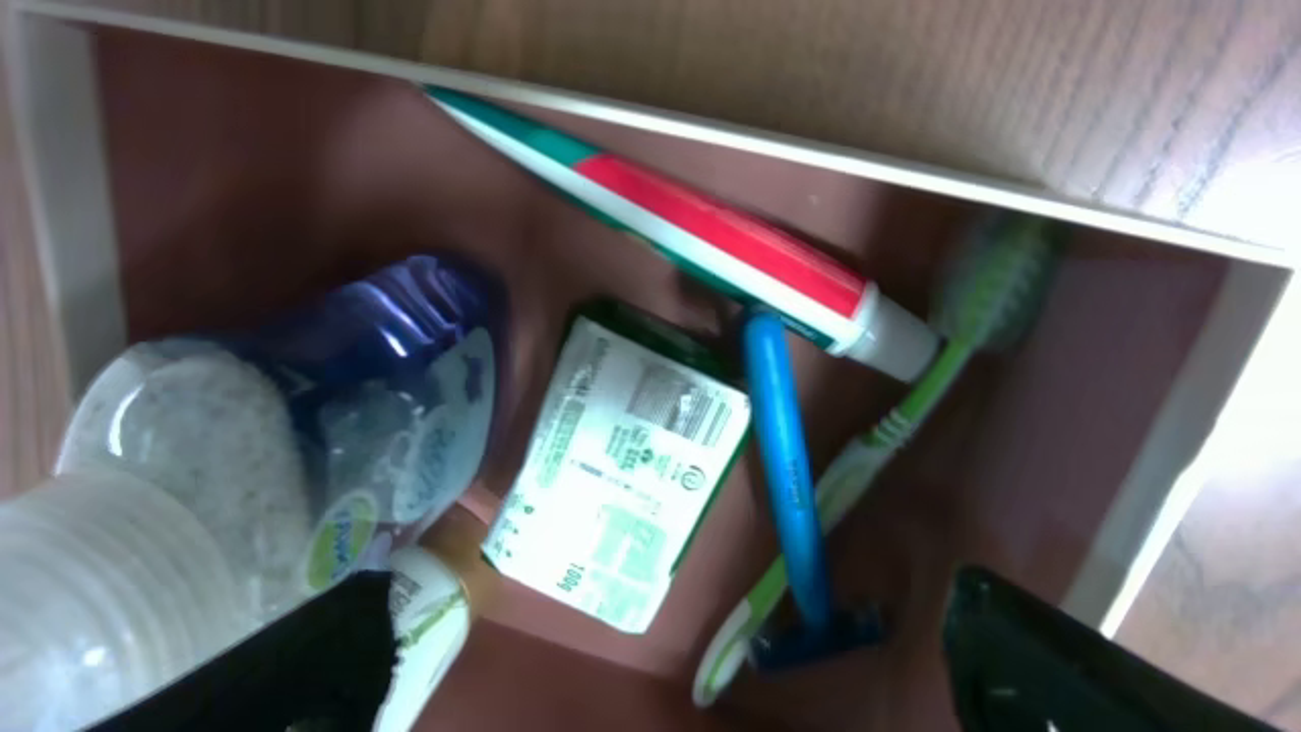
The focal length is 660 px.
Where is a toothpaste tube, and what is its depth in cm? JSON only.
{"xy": [728, 251], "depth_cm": 15.6}
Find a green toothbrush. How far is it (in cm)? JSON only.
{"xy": [997, 283], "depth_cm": 14.9}
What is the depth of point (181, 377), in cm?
11.3
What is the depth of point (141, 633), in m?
0.097
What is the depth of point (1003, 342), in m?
0.155
